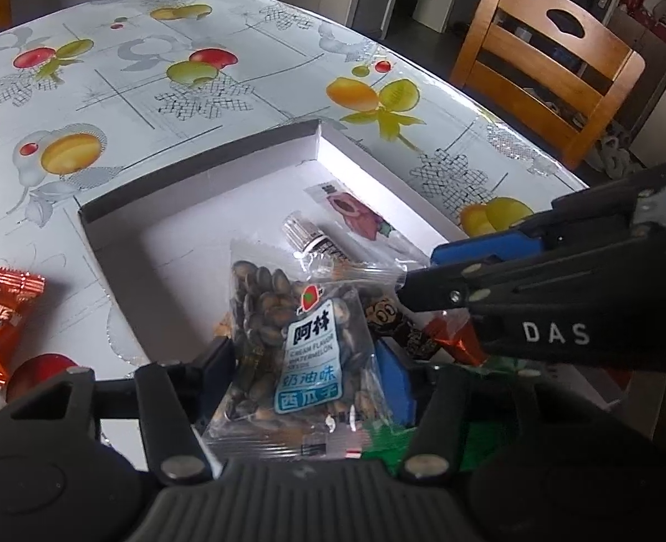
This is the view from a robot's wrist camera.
- seed packet in frame: Y
- the box at (206, 170) distance from viewpoint (meters): 0.263
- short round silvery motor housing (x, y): No short round silvery motor housing in this image
